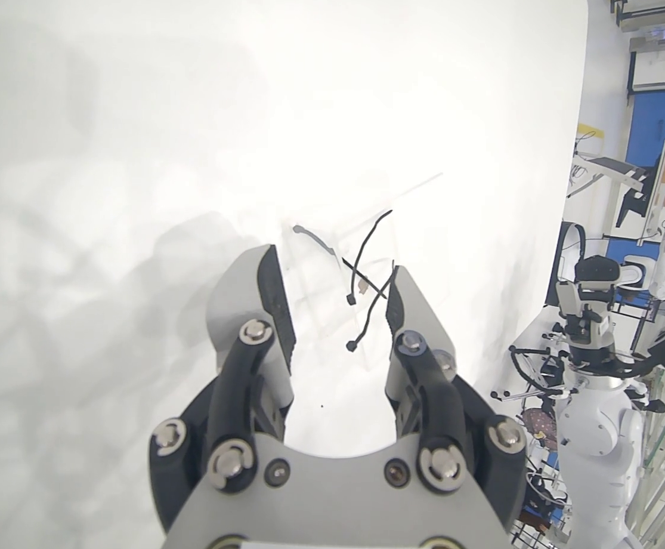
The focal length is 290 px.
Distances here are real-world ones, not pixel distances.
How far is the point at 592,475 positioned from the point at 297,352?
54.1cm

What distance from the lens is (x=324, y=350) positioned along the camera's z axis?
20.3 centimetres

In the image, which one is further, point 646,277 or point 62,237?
point 646,277

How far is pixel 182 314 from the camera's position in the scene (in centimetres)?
13.6

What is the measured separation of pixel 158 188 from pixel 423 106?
0.629ft

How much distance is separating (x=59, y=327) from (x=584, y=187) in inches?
141.05

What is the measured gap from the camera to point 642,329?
3.800 meters

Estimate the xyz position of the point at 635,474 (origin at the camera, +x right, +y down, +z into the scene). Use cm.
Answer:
(46.3, 30.7, 37.6)

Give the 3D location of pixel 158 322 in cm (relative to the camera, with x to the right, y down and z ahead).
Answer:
(-8.0, 2.2, 13.0)

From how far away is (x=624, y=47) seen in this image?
10.896 ft

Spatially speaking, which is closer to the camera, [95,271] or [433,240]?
[95,271]

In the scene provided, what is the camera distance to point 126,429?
0.131 metres

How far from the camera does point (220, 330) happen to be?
3.80 inches

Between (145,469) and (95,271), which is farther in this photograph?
(145,469)

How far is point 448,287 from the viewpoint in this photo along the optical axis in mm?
301

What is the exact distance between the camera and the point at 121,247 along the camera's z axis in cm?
11.5

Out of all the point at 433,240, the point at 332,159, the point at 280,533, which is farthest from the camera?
the point at 433,240

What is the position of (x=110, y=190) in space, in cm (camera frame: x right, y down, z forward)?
(-8.6, -3.2, 10.8)

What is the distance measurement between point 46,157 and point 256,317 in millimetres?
92

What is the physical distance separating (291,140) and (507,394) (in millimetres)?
3477

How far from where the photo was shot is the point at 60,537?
120 millimetres

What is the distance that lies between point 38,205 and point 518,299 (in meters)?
0.574

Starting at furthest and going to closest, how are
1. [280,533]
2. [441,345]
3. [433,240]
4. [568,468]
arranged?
1. [568,468]
2. [433,240]
3. [441,345]
4. [280,533]
